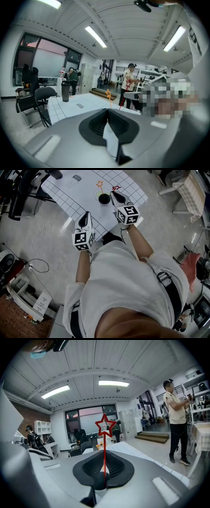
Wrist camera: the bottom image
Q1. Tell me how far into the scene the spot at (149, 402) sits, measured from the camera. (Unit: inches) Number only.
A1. 143.4

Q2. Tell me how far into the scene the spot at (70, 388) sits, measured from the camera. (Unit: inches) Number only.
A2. 60.6

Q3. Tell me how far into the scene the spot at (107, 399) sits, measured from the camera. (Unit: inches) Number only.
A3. 117.3

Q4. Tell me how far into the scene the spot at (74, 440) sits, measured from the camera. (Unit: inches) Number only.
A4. 113.3

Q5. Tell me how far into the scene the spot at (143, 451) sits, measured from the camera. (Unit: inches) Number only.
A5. 52.0

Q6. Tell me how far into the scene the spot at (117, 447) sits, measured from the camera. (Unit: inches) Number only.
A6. 23.0

